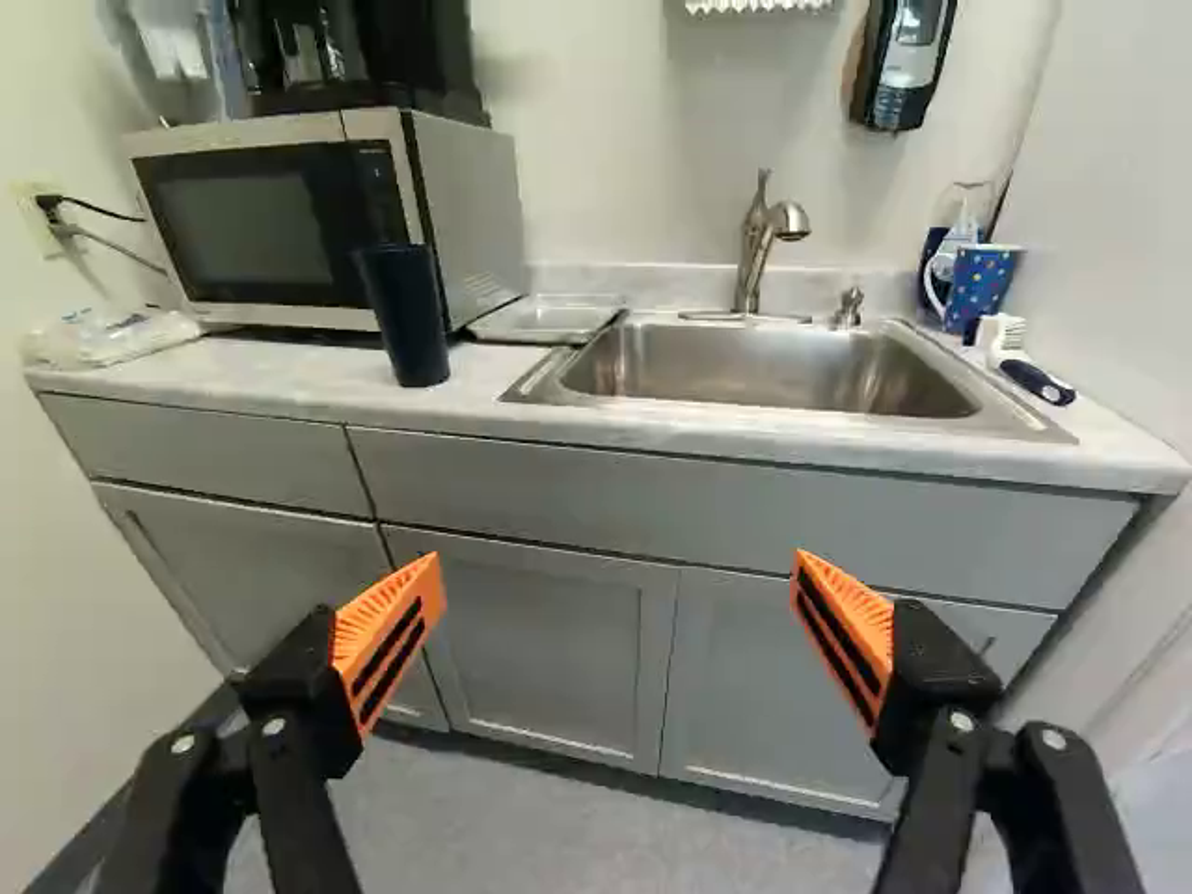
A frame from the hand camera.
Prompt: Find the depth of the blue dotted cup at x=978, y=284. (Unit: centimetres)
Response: 72 cm or so.

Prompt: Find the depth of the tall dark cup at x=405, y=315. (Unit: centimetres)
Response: 55 cm or so.

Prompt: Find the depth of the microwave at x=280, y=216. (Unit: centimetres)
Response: 66 cm or so.

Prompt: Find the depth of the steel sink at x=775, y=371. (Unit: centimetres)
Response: 89 cm or so.

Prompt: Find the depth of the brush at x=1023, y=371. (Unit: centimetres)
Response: 56 cm or so.

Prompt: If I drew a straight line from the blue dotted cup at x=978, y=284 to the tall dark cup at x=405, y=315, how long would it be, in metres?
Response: roughly 0.89 m

